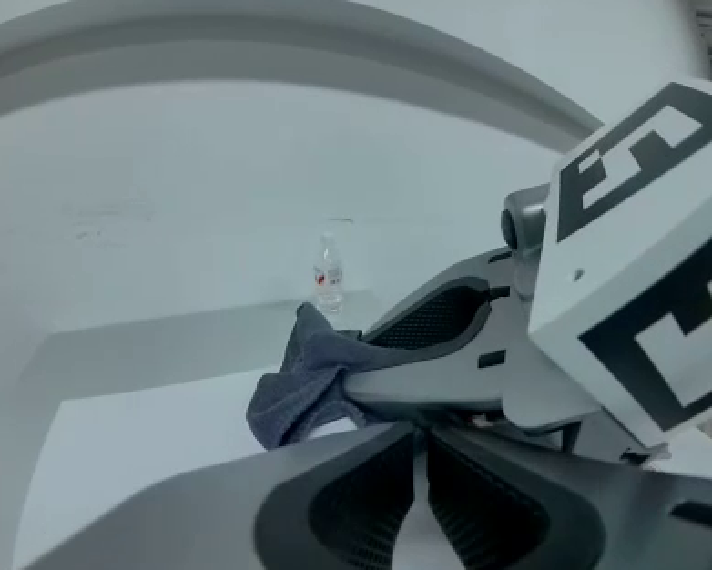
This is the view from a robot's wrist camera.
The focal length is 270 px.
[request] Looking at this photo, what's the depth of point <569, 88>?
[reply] roughly 0.650 m
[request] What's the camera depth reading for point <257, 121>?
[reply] roughly 0.612 m
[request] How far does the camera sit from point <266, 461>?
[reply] roughly 0.057 m
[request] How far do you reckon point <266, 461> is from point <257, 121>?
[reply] roughly 0.732 m
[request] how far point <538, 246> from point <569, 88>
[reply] roughly 1.072 m
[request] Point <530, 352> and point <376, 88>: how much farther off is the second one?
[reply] roughly 0.568 m
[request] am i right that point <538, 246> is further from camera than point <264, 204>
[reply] no
